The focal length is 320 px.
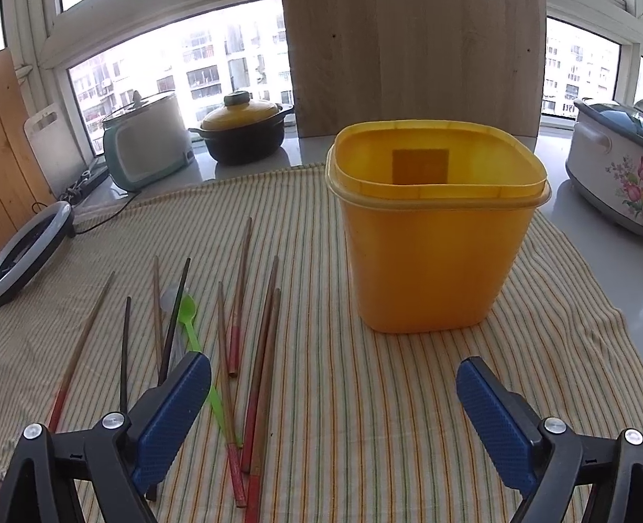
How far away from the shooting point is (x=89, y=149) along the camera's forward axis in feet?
2.25

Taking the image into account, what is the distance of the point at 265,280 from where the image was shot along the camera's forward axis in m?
0.32

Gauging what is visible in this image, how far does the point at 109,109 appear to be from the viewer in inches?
25.26

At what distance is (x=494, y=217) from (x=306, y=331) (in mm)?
176

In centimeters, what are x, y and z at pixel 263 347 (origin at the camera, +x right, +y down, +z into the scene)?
(-4.8, 7.1, 25.9)

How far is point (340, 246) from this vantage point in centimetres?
34.8

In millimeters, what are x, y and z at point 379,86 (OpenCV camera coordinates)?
(110, -338, 552)

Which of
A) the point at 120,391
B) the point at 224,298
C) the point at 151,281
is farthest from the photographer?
the point at 151,281

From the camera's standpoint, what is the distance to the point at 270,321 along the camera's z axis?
10.88 inches

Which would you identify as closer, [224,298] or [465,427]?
[465,427]

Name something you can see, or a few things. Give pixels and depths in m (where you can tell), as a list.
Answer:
- floral rice cooker (638,172)
- green spoon (187,310): 0.294 m
- yellow tub (439,234): 0.174 m

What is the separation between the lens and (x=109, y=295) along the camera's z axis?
32.5 cm

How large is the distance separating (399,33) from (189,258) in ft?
1.74

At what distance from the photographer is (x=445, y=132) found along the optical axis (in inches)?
9.31

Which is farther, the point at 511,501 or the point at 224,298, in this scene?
the point at 224,298

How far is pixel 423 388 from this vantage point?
0.22m

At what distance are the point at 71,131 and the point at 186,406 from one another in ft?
2.97

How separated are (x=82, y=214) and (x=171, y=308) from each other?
1.294 ft
